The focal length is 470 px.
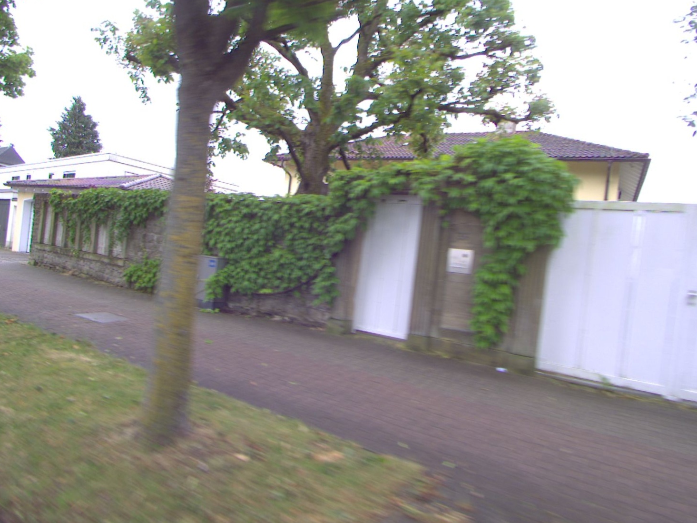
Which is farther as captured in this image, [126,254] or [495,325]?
[126,254]

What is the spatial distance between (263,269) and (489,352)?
4.27 m

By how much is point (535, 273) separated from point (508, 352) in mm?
1056

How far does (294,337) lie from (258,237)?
2.45 metres

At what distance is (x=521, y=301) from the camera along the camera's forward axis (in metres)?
6.08

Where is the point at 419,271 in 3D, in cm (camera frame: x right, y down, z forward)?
(103, 14, 681)

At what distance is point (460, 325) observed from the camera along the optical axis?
656 centimetres

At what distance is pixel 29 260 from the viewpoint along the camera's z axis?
16.5 meters

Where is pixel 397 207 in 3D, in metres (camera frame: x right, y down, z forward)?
(0.78, -0.81, 7.43)

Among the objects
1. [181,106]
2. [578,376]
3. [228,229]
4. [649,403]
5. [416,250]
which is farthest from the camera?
[228,229]

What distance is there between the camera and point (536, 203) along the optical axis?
5833 mm

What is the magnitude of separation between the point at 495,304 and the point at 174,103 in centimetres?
460

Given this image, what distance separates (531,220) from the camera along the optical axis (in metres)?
5.88

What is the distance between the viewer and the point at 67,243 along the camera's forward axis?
13118 mm

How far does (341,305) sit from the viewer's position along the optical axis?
7.48m

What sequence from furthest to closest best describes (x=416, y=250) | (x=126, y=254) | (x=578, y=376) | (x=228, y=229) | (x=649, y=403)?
(x=126, y=254), (x=228, y=229), (x=416, y=250), (x=578, y=376), (x=649, y=403)

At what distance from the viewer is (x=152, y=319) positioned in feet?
24.0

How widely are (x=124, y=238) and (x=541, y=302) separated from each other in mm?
9304

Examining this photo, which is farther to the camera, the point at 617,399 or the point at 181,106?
the point at 617,399

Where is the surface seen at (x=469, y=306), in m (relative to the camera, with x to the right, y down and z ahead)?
(1.69, 0.60, 6.52)

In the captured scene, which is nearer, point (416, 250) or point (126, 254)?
point (416, 250)

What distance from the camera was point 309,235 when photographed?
8.10 metres

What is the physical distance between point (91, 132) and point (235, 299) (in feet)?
196
